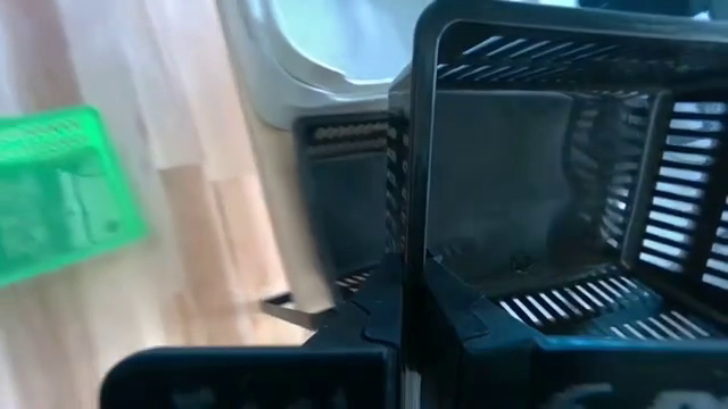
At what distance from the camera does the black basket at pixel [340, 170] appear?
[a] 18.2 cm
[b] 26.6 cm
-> [b]
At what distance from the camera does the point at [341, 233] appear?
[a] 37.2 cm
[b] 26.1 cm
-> [b]
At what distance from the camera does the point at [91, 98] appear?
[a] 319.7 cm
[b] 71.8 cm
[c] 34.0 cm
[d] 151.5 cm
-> [c]
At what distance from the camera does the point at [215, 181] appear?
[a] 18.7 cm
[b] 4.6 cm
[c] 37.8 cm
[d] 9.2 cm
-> [c]
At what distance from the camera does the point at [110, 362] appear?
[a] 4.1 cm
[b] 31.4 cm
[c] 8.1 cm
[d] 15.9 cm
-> [b]
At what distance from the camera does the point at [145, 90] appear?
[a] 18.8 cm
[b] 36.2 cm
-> [b]
